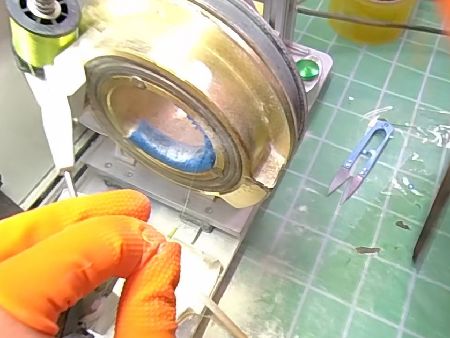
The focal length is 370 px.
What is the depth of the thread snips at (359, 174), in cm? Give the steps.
Edges: (383, 120), (329, 195)
Physical size ≈ 9.0 cm
Size in pixels = sqrt((383 - 329)^2 + (195 - 120)^2) = 92 px
Distance = focal length * physical size / size in pixels = 370 * 9.0 / 92 = 36.2 cm
